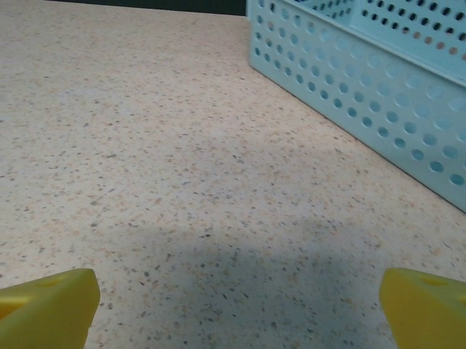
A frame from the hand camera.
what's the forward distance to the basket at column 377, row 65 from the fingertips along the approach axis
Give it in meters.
About 0.146 meters, forward only.
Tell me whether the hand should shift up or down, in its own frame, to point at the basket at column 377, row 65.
Shift up.
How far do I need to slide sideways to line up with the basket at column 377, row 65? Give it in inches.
3.9 inches right, more or less.
